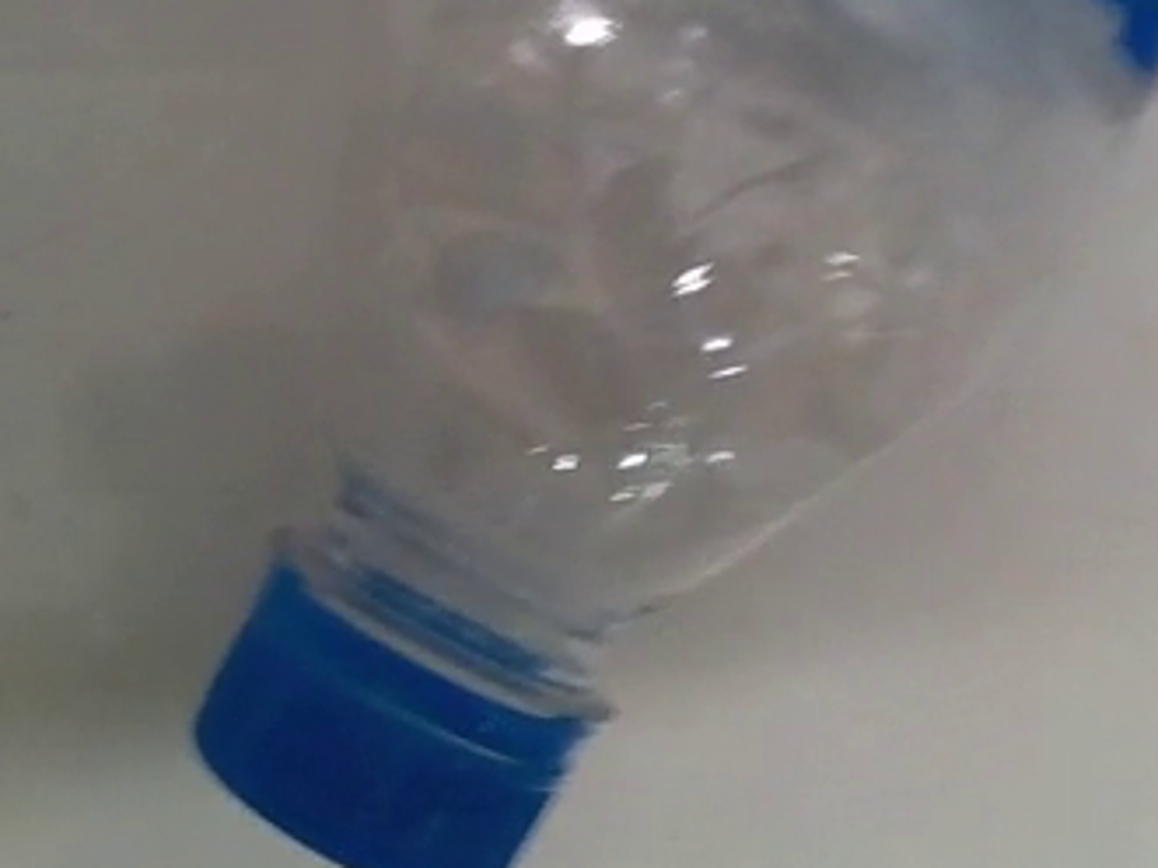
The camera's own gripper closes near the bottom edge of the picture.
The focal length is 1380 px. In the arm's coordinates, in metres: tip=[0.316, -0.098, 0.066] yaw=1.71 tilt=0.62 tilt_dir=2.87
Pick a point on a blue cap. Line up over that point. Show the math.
Blue cap: at (379, 761)
Spot straight below the gripper: (551, 780)
Offset right in the image ≈ -0.014 m
Offset up in the image ≈ 0.003 m
Image right, in the arm's axes = (cos(yaw), sin(yaw)) = (cos(1.71), sin(1.71)) = (-0.139, 0.990)
Image up, in the arm's axes = (-sin(yaw), cos(yaw)) = (-0.990, -0.139)
Move = offset right × image right + offset up × image up = -0.014 × (-0.139, 0.990) + 0.003 × (-0.990, -0.139) = (-0.001, -0.014) m
Goal = tip + move = (0.316, -0.098) + (-0.001, -0.014) = (0.315, -0.112) m
Distance to move = √((-0.001)² + (-0.014)²) = 0.014 m
Lined up to begin with (within 0.02 m)? 0.014 < 0.02, so yes
